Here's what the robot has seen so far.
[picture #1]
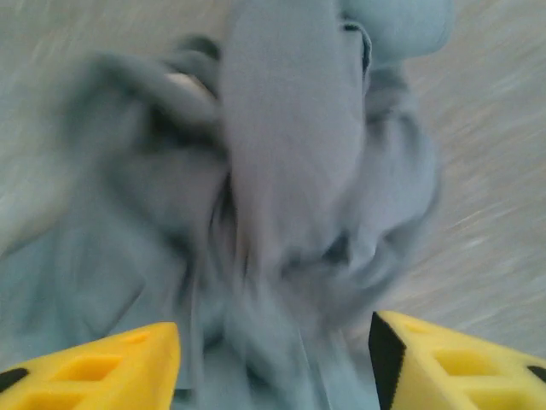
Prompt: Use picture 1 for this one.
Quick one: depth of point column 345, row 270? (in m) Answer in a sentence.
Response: Seen from the camera, point column 345, row 270 lies at a depth of 0.320 metres.

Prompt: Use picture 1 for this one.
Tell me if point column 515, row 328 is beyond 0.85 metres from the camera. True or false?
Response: False.

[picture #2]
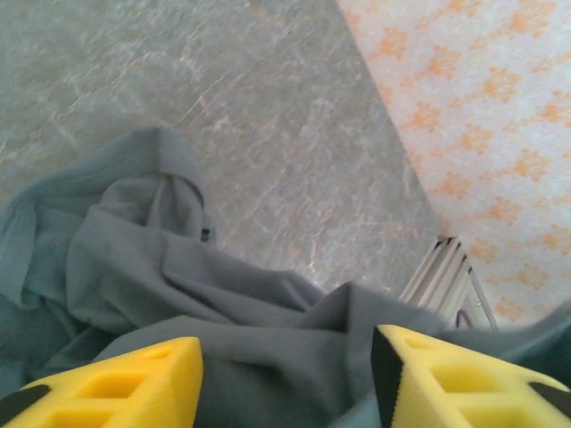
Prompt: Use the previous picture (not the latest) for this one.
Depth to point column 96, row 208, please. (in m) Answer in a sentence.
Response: Seen from the camera, point column 96, row 208 lies at a depth of 0.233 metres.

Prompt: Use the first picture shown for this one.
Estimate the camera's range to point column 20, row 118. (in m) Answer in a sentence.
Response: Measured from the camera, point column 20, row 118 is 0.217 metres away.

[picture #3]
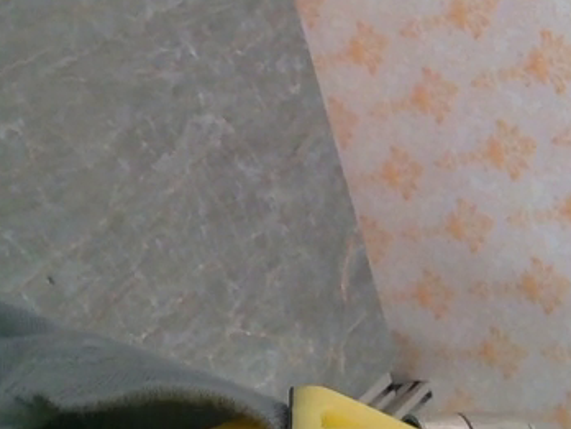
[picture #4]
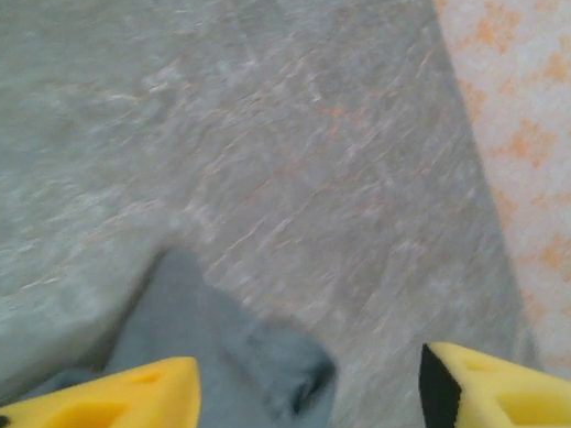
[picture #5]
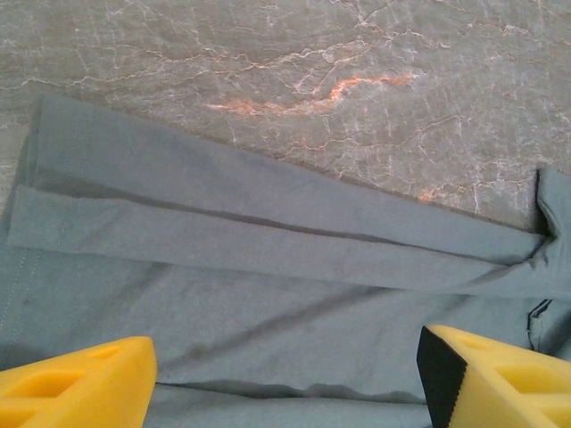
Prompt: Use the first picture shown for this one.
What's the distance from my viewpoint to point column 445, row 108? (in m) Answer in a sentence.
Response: The distance from the camera to point column 445, row 108 is 0.372 metres.

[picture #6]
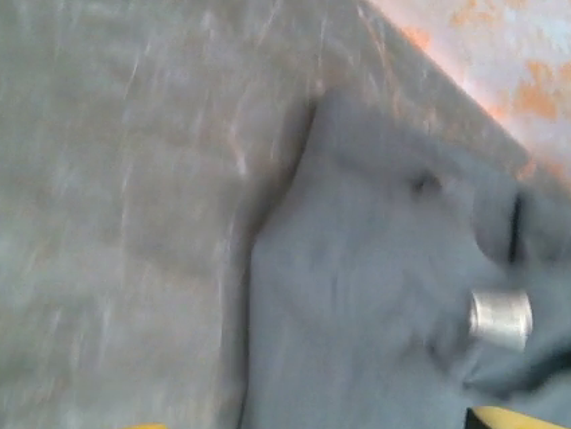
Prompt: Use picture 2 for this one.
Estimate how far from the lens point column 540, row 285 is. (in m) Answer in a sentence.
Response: Point column 540, row 285 has a depth from the camera of 0.651 metres.

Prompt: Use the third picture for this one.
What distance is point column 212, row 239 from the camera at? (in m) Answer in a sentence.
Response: In camera coordinates, point column 212, row 239 has a depth of 0.543 metres.

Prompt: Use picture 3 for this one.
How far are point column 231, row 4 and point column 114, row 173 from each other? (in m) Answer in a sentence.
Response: The 3D distance between point column 231, row 4 and point column 114, row 173 comes to 0.220 metres.

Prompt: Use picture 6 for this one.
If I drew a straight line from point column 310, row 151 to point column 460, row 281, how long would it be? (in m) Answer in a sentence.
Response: The distance from point column 310, row 151 to point column 460, row 281 is 0.105 metres.

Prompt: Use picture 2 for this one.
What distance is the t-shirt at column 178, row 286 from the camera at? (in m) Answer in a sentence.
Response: The scene depth at the t-shirt at column 178, row 286 is 0.239 metres.

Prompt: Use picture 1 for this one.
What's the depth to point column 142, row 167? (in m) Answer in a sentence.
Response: The z-distance from the camera to point column 142, row 167 is 0.249 metres.

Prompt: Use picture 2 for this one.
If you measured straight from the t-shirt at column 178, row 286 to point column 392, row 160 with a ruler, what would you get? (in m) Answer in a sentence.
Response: Point column 392, row 160 lies at a distance from the t-shirt at column 178, row 286 of about 0.461 metres.

